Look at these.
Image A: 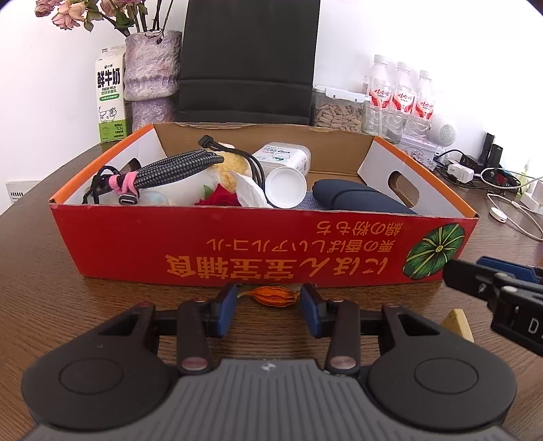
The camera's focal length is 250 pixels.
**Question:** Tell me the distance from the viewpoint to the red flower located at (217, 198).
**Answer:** 21.0 centimeters

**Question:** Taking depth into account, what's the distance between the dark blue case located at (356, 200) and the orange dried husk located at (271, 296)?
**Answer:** 11.2 centimeters

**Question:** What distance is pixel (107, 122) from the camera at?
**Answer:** 46.0 centimeters

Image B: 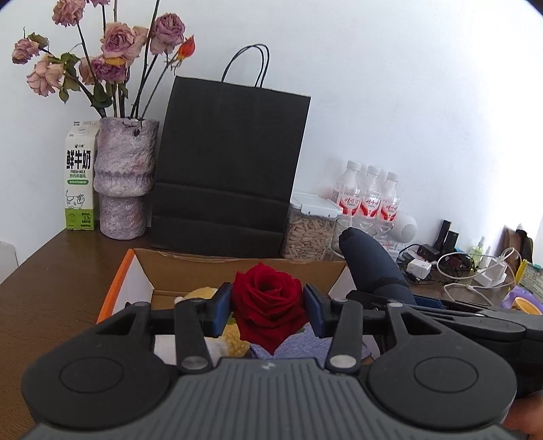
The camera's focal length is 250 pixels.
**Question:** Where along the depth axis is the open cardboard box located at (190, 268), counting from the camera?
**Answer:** 32.7 centimeters

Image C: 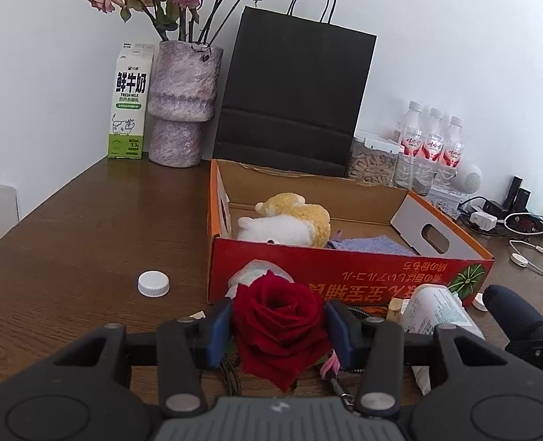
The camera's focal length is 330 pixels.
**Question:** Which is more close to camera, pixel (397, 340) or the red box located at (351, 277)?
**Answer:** pixel (397, 340)

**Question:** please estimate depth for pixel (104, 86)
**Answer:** 64.7 centimeters

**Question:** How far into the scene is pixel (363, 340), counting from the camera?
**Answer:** 10.0 centimeters

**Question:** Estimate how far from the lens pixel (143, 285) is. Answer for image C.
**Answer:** 28.3 centimeters

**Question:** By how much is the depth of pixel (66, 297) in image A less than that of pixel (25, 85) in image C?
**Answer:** 47.2 centimeters

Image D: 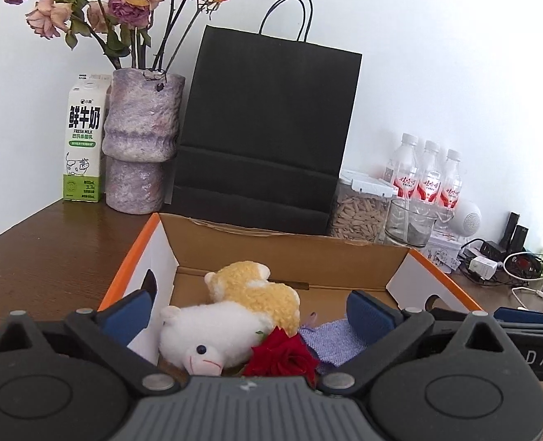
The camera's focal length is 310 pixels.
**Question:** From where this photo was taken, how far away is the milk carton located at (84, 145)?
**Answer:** 45.4 centimeters

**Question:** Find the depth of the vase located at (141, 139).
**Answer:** 43.6 centimeters

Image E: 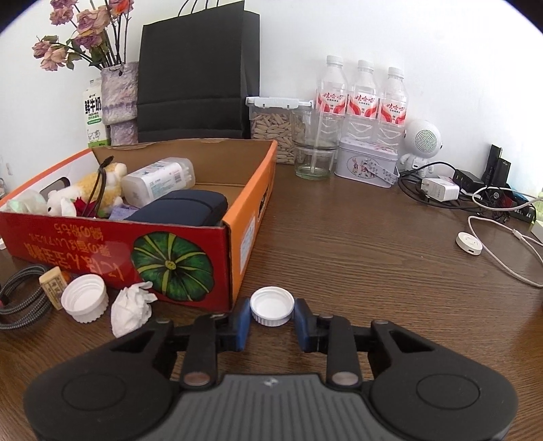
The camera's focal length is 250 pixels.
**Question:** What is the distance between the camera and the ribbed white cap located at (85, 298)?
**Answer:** 14.9 centimeters

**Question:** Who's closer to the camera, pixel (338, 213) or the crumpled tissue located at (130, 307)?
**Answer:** the crumpled tissue located at (130, 307)

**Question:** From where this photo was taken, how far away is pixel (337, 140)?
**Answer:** 39.4 centimeters

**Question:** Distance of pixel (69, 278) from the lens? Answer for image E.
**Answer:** 16.6 centimeters

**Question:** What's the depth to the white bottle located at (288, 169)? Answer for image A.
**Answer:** 24.8 centimeters

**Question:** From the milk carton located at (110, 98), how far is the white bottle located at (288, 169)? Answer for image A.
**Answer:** 47.9 centimeters

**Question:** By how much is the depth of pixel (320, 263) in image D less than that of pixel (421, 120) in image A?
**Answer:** 10.7 centimeters

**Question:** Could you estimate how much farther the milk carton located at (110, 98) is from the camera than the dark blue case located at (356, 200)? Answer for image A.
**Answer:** 22.2 centimeters

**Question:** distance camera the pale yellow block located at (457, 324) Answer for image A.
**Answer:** 13.1 centimeters

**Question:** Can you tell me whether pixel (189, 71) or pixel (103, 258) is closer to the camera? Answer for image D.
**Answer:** pixel (103, 258)

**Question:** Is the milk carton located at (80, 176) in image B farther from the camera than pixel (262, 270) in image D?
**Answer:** yes

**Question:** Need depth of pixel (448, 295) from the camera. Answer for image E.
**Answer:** 19.0 centimeters

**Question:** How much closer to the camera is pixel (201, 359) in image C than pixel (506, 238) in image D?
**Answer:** 55.9 centimeters

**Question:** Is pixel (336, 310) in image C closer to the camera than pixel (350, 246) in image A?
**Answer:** yes

